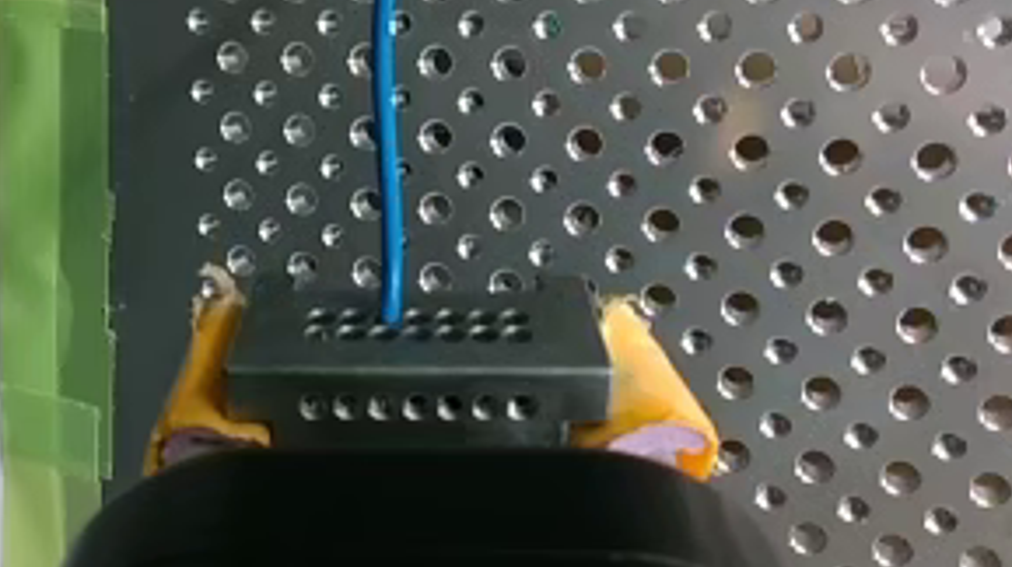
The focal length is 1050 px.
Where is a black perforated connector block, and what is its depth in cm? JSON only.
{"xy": [484, 372], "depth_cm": 10.7}
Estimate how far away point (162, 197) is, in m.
0.314
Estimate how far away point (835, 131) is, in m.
0.251
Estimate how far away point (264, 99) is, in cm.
29.8
